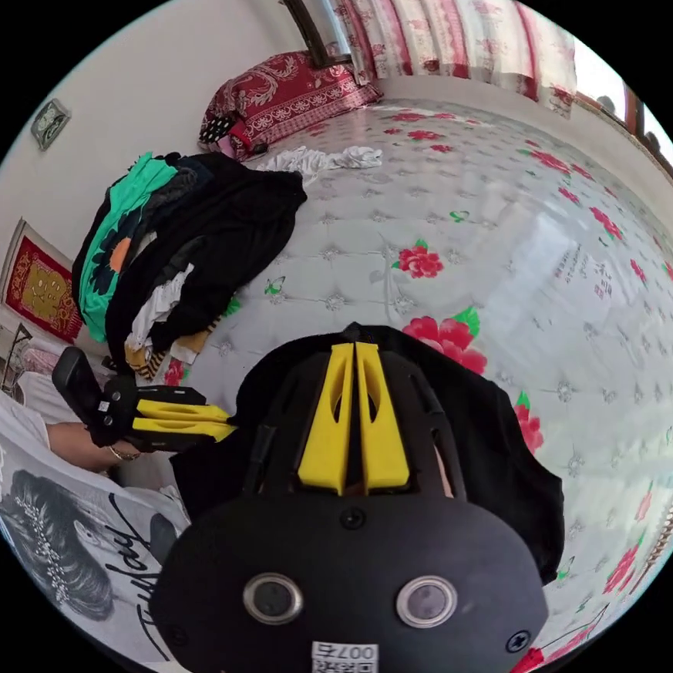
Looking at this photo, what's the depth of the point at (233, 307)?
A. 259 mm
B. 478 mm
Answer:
B.
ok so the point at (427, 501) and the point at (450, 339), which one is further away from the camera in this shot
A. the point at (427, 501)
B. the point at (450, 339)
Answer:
B.
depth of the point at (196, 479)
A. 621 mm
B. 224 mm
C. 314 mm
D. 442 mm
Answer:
C.
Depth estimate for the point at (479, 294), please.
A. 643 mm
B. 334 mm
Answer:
B.
